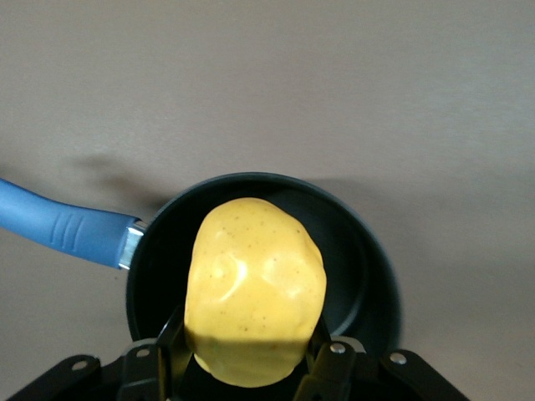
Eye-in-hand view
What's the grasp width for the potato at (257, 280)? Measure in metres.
0.055 metres
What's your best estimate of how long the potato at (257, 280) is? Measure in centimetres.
7.7 centimetres
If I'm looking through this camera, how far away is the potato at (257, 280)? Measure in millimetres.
122 millimetres
